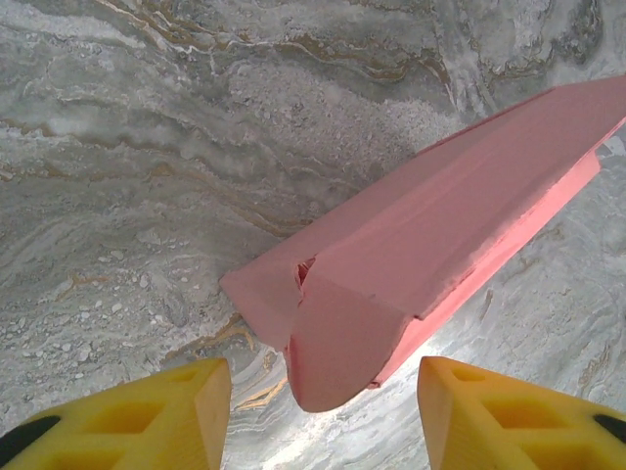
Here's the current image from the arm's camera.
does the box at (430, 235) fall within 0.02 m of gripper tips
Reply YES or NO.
NO
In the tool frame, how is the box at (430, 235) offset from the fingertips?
0.027 m right, 0.030 m up, 0.019 m forward
